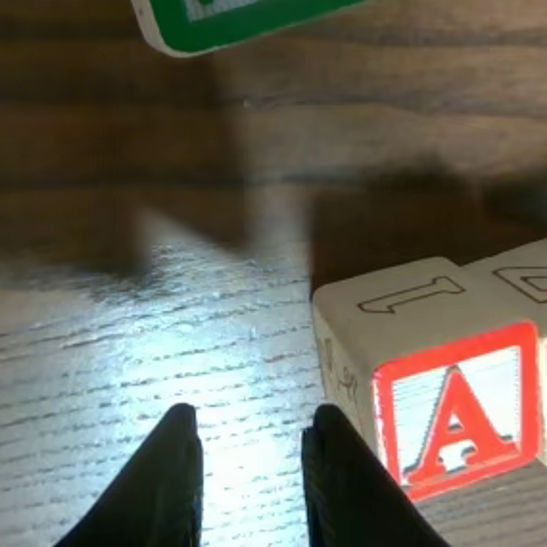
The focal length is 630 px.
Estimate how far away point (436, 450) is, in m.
0.104
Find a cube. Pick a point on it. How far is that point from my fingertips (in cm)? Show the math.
Where the fingertips would meet: at (242, 440), depth ≈ 9.5 cm
Cube: at (428, 352), depth ≈ 9.8 cm
Forward = object depth - fingertip depth = 9.8 - 9.5 = 0.3 cm
Right of the fingertips ≈ 2.9 cm
Down from the fingertips ≈ -1.3 cm
Distance = √(forward² + right² + down²) = √(0.3² + 2.9² + (-1.3)²) = 3.2 cm
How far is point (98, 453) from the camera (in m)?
0.124
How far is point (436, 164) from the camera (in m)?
0.122
